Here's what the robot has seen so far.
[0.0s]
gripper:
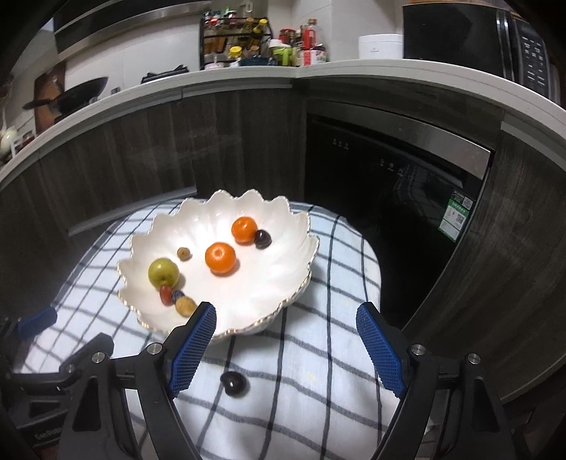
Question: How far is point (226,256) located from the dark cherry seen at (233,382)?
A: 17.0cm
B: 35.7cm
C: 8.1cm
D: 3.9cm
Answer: A: 17.0cm

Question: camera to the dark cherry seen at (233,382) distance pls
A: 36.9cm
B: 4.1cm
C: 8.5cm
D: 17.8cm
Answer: D: 17.8cm

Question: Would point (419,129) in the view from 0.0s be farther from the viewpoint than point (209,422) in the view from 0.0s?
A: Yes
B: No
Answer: A: Yes

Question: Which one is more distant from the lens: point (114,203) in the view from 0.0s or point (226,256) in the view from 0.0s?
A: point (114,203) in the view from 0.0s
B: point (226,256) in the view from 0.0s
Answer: A: point (114,203) in the view from 0.0s

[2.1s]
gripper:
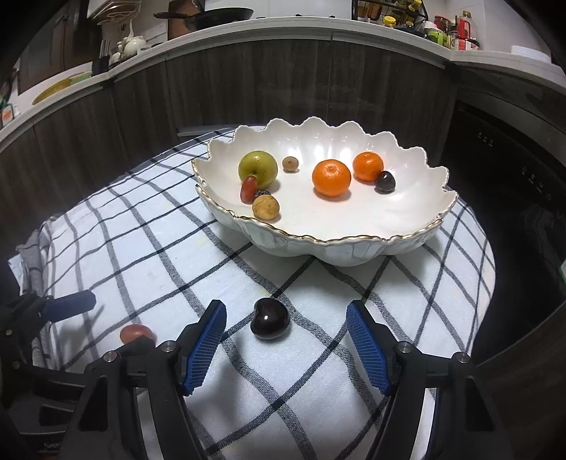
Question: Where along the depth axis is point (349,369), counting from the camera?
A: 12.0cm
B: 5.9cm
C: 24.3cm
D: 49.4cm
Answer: A: 12.0cm

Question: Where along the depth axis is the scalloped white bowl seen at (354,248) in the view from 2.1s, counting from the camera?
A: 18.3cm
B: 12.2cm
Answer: B: 12.2cm

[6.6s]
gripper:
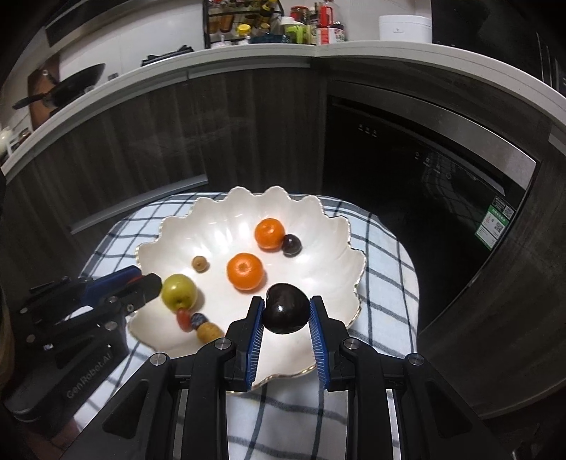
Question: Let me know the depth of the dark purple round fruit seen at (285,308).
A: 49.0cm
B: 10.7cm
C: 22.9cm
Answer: B: 10.7cm

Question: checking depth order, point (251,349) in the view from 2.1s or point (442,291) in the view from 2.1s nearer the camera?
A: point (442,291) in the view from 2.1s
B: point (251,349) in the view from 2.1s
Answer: B: point (251,349) in the view from 2.1s

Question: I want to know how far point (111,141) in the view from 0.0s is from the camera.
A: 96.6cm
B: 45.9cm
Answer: B: 45.9cm

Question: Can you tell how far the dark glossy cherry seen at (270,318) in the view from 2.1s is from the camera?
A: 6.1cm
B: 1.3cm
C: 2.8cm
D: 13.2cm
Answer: D: 13.2cm

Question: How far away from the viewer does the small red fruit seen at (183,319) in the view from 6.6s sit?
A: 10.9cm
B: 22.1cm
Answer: B: 22.1cm

